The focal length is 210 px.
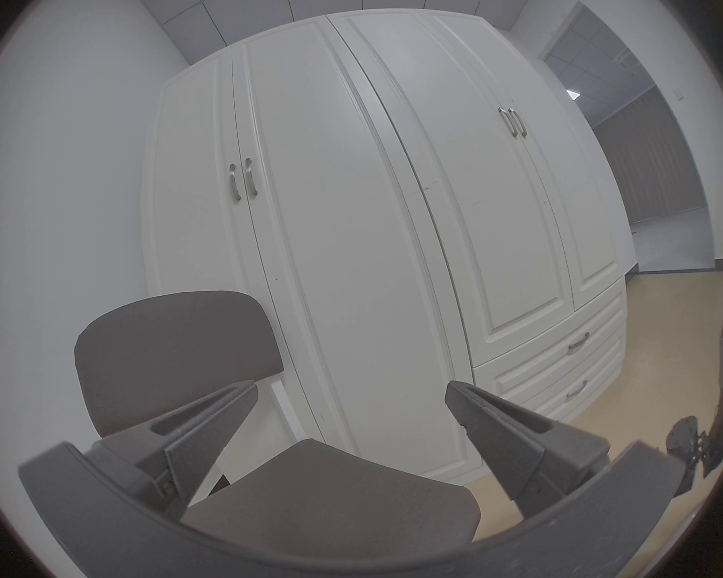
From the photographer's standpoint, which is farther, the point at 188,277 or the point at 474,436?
the point at 188,277

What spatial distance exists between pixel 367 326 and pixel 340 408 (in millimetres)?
213

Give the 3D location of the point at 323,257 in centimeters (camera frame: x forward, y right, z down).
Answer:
(44.2, -8.3, -6.9)

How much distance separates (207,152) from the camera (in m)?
0.427

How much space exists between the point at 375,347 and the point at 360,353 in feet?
0.119

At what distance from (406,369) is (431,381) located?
7.0 centimetres

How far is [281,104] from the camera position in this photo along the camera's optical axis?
1.399 feet

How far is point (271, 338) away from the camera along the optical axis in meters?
0.414

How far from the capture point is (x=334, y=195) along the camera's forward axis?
1.439ft

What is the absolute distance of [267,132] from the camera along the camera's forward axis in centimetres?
42.9

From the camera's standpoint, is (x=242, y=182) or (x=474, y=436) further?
(x=242, y=182)

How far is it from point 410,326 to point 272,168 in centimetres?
49.6

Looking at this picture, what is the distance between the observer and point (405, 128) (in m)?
0.436

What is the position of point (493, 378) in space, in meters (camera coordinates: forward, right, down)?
(0.460, 0.338, 0.229)

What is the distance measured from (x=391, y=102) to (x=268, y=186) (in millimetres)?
396

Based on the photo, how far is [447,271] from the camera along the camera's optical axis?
44.9cm

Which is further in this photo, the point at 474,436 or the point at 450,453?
the point at 450,453

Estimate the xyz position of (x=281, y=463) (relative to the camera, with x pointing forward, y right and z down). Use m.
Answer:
(0.310, -0.148, 0.335)

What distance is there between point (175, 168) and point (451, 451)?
45.12 inches

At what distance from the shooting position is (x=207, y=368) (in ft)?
0.977

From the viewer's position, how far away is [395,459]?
46.4 centimetres
